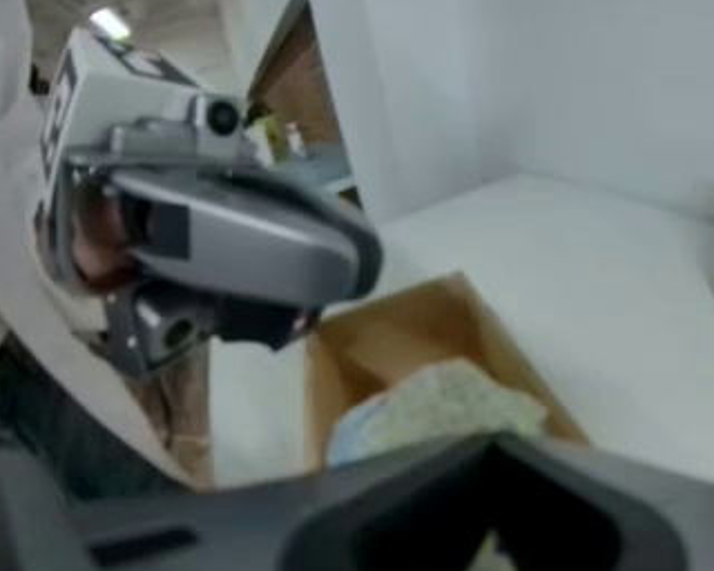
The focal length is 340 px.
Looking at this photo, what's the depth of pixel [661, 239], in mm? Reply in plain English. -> The depth of pixel [661, 239] is 282 mm.
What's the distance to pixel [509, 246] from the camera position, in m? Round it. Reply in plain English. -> Pixel [509, 246] lies at roughly 0.39 m from the camera.
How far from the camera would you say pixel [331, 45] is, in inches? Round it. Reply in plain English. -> Pixel [331, 45] sits 31 in from the camera.
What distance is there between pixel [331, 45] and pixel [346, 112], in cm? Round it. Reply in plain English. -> distance from pixel [331, 45] to pixel [346, 112] is roughly 18 cm
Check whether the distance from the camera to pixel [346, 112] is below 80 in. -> yes
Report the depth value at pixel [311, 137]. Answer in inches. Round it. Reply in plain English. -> The range from the camera to pixel [311, 137] is 91 in.
